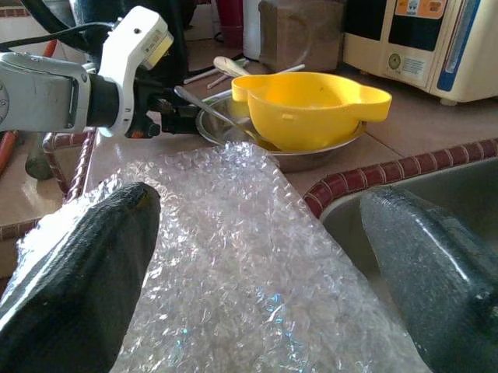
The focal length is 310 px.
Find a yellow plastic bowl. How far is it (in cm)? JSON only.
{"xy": [301, 110], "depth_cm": 24.6}
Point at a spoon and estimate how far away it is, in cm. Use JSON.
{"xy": [216, 113], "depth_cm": 31.9}
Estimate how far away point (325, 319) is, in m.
0.12
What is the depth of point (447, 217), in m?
0.07
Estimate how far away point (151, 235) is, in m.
0.09
